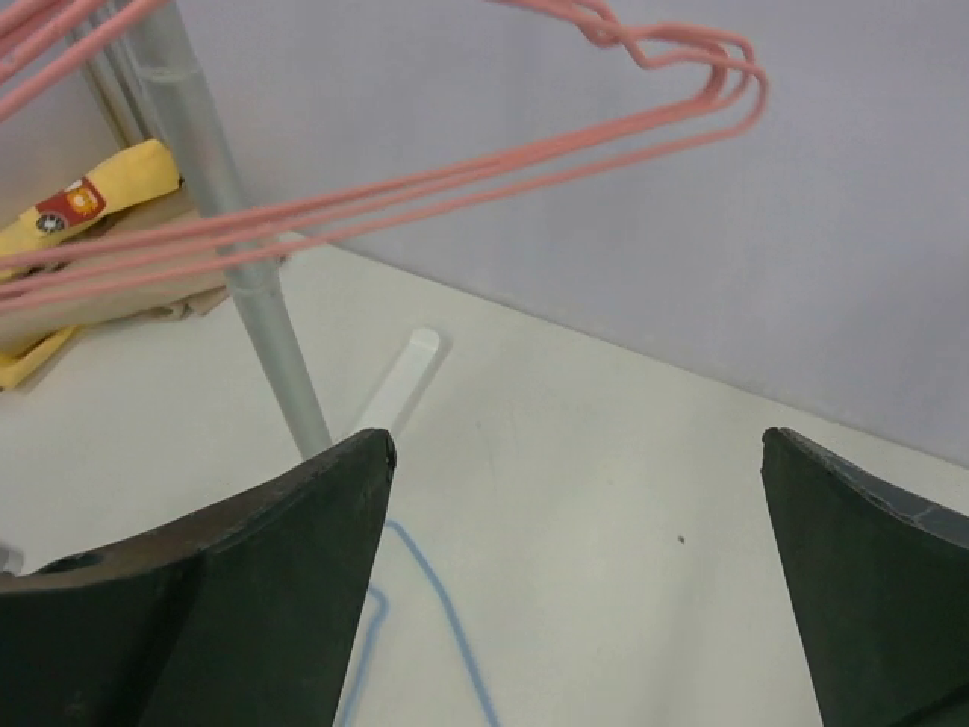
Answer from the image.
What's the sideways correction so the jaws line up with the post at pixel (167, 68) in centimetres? Left 15.8 cm.
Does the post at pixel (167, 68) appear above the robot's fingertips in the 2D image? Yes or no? Yes.
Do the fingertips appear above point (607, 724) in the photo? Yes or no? Yes.
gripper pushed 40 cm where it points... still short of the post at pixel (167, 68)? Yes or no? No.
